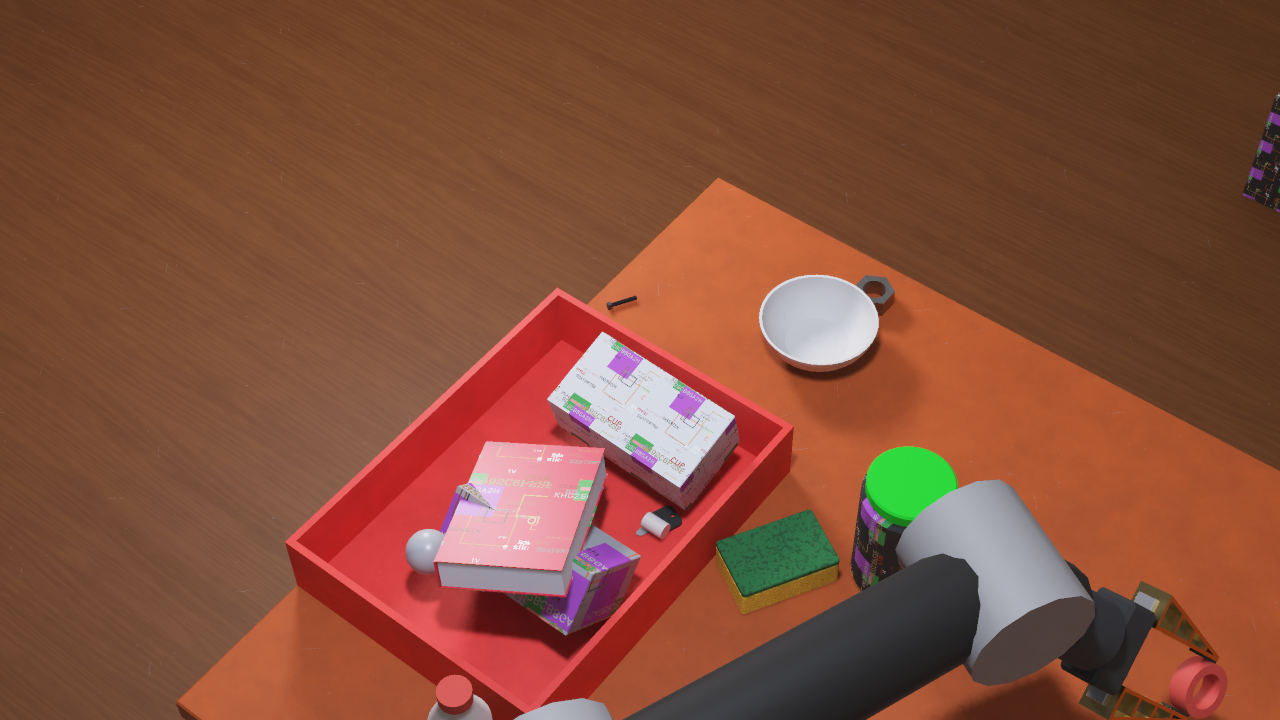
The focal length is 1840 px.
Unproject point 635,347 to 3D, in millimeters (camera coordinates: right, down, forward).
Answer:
(-5, -13, 1877)

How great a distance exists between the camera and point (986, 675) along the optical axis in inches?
54.04

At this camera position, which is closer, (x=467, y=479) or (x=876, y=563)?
(x=876, y=563)

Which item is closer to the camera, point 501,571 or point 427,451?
point 501,571

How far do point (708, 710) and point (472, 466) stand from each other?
661mm

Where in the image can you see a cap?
[655, 525]

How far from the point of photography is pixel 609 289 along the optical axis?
2013 millimetres

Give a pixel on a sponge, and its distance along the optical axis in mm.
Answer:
[776,561], 1742 mm

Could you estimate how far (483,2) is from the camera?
328.5 cm

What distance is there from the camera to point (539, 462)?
1.75 meters

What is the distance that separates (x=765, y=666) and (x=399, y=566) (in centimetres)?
59.9

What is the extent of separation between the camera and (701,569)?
1777 millimetres

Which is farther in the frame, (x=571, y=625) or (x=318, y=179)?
(x=318, y=179)

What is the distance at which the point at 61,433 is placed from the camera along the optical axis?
2.68 m

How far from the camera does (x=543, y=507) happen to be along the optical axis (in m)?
1.69

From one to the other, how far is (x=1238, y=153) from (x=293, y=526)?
1.64 metres

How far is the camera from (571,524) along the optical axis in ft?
5.47

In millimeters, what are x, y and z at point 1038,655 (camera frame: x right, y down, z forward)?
(301, 223, 1386)

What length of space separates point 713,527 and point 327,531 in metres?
0.37
